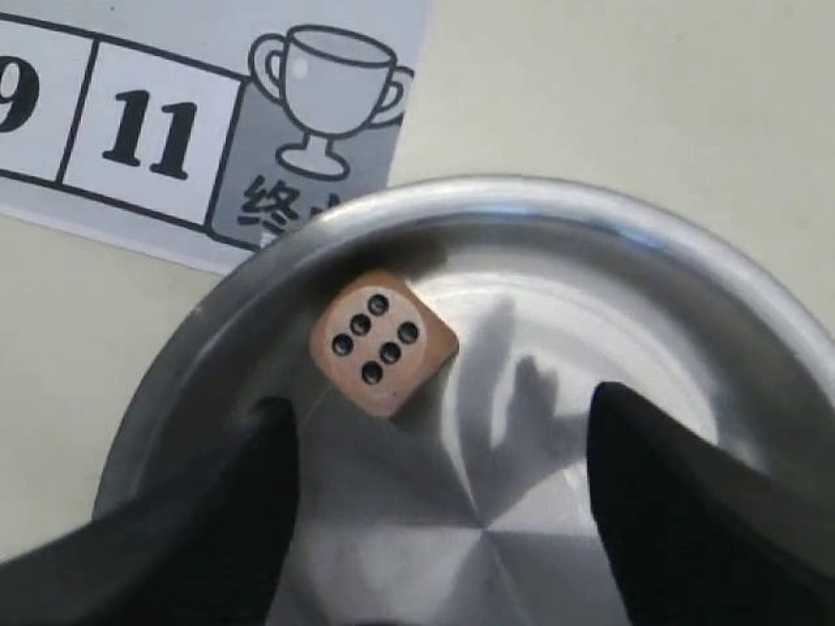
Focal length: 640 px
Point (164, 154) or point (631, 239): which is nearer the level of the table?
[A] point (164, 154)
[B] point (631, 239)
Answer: [A] point (164, 154)
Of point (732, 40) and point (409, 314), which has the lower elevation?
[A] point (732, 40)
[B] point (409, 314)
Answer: [A] point (732, 40)
